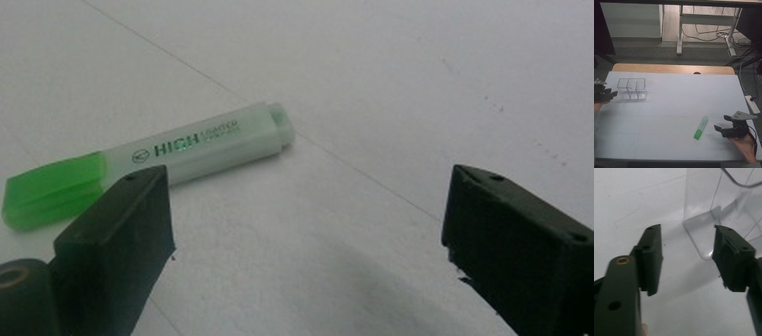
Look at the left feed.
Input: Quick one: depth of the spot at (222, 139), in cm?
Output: about 15.5cm
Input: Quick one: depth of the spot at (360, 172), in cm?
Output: about 16.1cm
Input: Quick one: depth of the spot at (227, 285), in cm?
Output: about 13.3cm
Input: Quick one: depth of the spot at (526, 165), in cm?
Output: about 16.2cm
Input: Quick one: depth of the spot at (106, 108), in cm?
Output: about 19.0cm
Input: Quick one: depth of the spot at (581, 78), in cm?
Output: about 19.3cm
